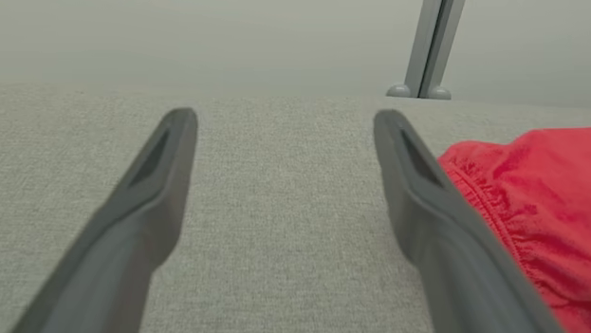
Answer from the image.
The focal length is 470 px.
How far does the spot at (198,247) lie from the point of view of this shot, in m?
Maybe 0.277 meters.
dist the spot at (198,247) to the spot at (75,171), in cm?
Straight line: 11.7 centimeters.
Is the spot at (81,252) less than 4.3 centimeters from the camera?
no
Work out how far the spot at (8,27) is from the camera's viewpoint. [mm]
Somewhere near 693 millimeters.
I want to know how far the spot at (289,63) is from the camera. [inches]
Roughly 29.2 inches.
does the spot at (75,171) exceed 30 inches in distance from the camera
no
